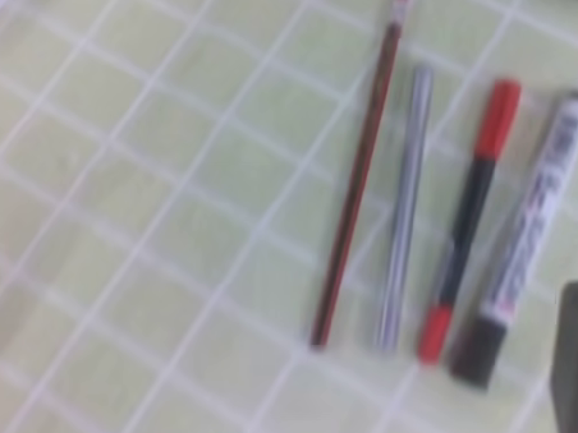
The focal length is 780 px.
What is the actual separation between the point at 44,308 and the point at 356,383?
150 millimetres

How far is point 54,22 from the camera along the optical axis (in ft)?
1.361

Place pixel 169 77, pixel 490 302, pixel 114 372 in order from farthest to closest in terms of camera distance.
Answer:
pixel 169 77 → pixel 114 372 → pixel 490 302

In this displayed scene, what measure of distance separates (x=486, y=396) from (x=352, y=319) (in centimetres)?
6.5

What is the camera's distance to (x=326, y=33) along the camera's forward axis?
38.6cm

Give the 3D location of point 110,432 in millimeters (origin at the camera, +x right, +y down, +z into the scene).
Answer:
(-78, 95, 349)

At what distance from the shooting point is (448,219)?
1.145 ft

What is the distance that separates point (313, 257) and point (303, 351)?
0.043m

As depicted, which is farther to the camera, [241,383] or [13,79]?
[13,79]

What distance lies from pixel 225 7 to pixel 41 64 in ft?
0.328

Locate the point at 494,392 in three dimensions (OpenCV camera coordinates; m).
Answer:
(0.086, 0.074, 0.326)

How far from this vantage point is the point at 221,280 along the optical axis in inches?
14.15

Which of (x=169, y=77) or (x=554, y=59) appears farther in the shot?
(x=169, y=77)

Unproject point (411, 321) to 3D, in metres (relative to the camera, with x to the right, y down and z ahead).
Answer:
(0.053, 0.046, 0.340)

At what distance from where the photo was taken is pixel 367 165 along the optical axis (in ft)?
1.184

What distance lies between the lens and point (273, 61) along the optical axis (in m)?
0.387

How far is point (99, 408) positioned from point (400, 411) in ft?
0.439

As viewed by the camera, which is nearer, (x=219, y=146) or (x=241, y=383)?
(x=241, y=383)

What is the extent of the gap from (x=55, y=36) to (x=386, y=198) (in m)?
0.196

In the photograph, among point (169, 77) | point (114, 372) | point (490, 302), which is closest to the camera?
point (490, 302)

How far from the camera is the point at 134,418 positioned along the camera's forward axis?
34.9 cm

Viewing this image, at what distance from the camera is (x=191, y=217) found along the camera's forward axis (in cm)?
37.1

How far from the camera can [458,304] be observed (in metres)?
0.338
